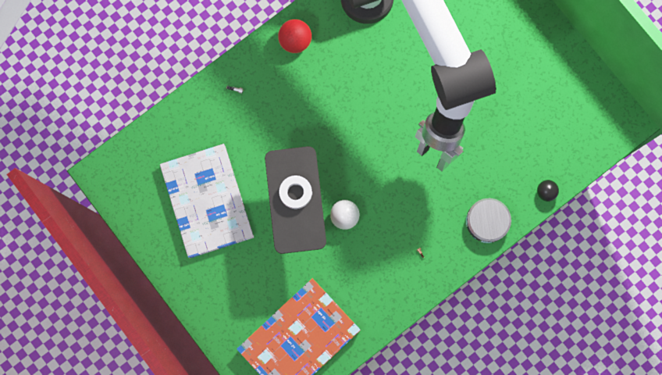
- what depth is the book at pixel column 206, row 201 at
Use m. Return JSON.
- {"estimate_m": 2.10}
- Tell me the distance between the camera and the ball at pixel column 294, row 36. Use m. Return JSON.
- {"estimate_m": 2.10}
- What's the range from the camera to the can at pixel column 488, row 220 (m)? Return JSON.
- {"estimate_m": 2.08}
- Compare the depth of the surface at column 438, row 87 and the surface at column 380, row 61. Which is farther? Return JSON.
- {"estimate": "surface at column 380, row 61"}
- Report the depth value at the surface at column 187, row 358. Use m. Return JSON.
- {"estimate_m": 2.27}
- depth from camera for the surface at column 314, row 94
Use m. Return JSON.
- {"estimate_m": 2.15}
